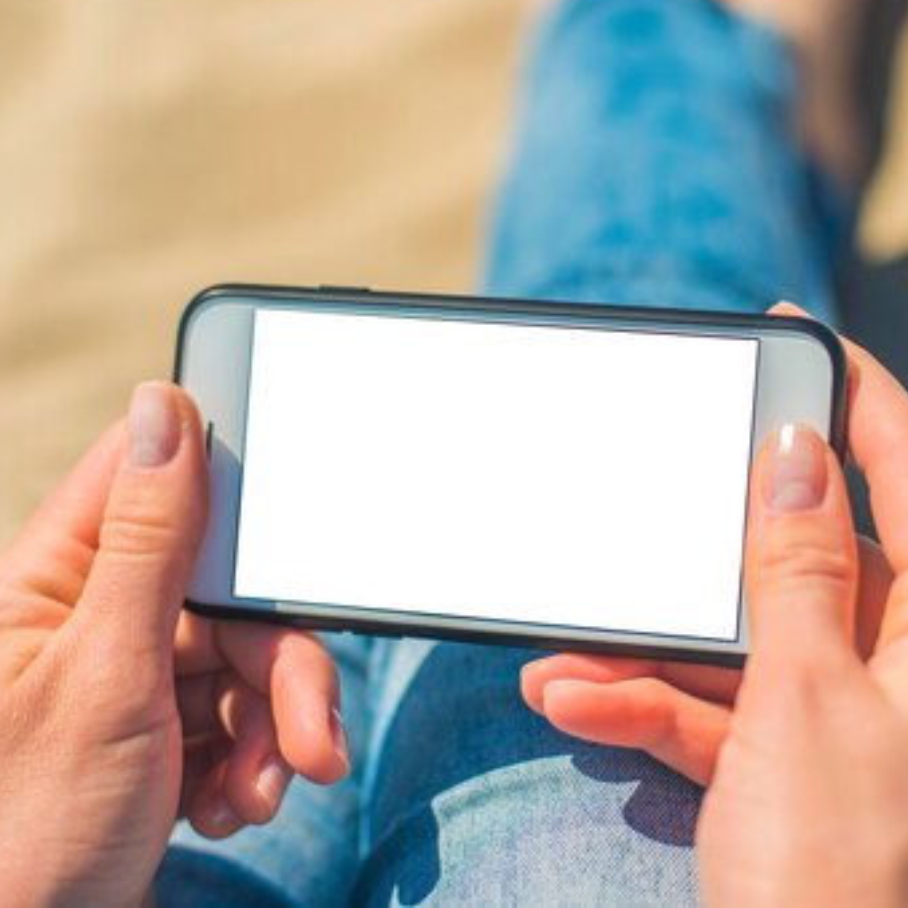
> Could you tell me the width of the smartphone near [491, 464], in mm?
71 mm.
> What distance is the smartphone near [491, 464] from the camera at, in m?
0.404 m.
